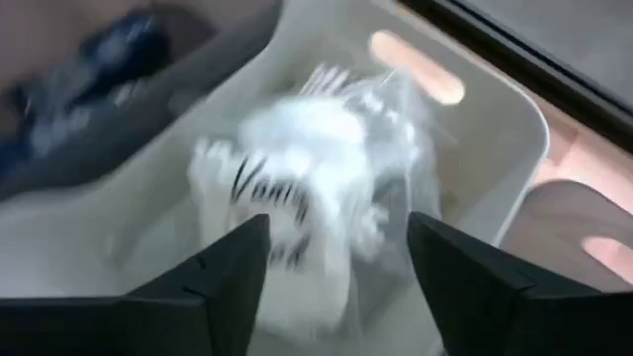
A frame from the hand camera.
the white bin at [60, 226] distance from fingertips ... 11.1 centimeters
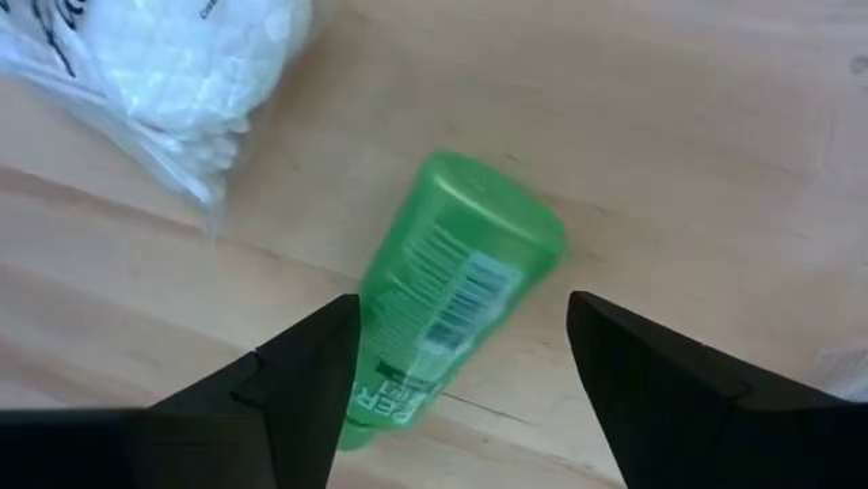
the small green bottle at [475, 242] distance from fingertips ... 2.6 centimeters
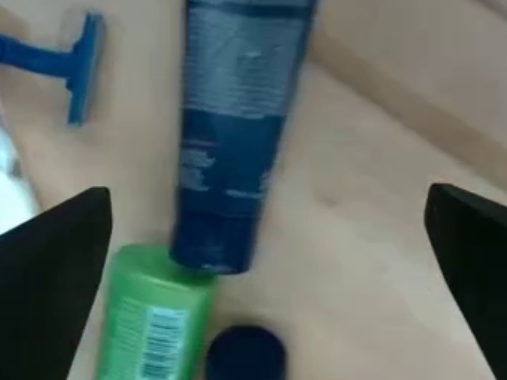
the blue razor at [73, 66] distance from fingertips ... 9.8 centimeters
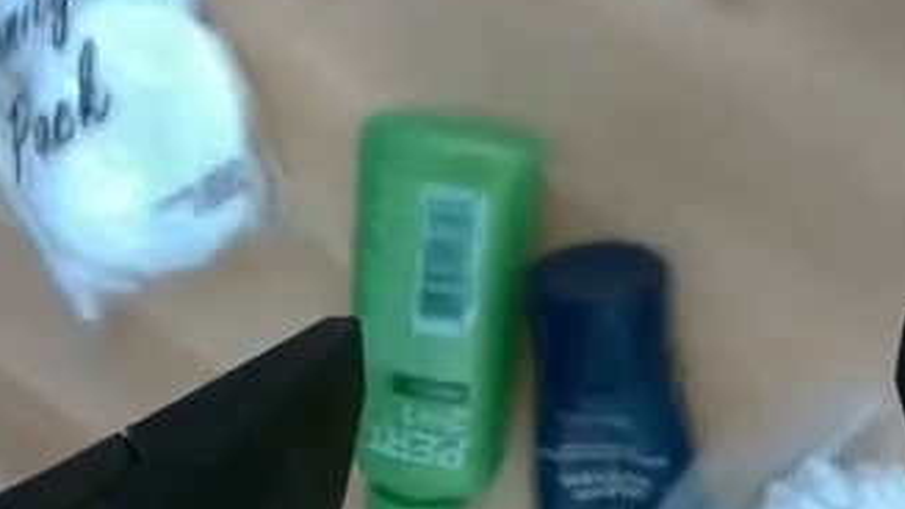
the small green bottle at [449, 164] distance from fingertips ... 7.7 centimeters
